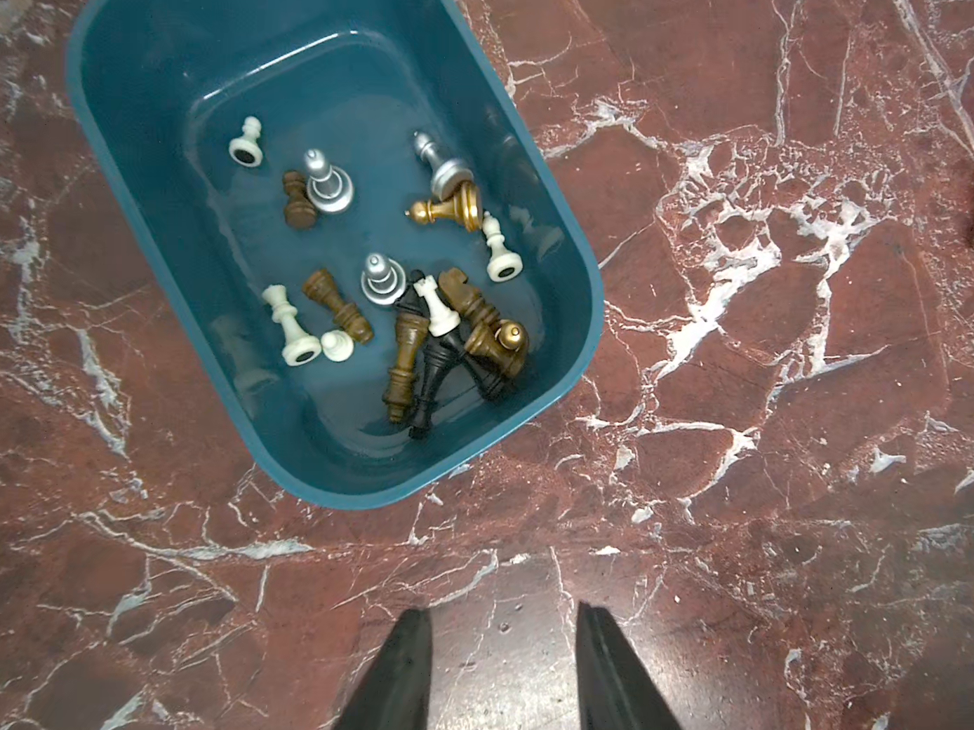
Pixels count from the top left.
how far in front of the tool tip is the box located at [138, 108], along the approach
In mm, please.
Estimated 192 mm.

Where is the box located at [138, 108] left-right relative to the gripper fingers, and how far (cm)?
Something like 17.5 cm left.

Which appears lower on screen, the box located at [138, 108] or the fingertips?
In the photo, the fingertips appear lower than the box located at [138, 108].

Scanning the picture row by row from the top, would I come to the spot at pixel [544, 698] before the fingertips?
No.

